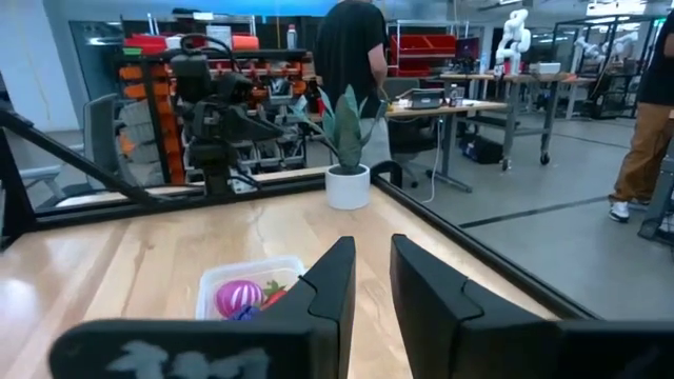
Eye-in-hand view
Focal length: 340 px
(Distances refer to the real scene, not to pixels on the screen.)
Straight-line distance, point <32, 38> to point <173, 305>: 5.66 metres.
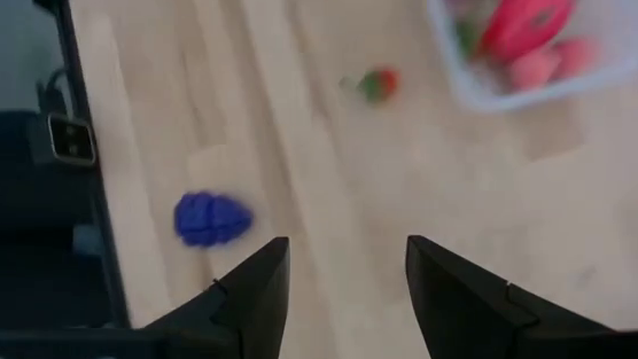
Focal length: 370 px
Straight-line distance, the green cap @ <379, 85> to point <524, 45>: 0.11 metres.
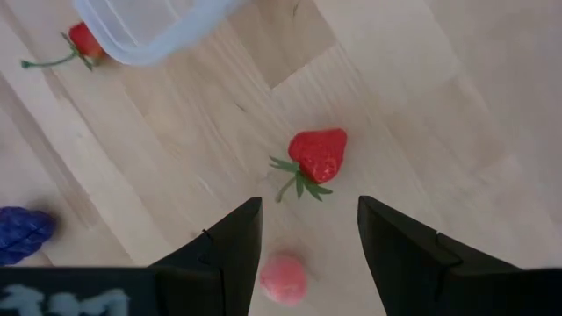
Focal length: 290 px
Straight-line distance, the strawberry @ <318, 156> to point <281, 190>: 0.05 metres.
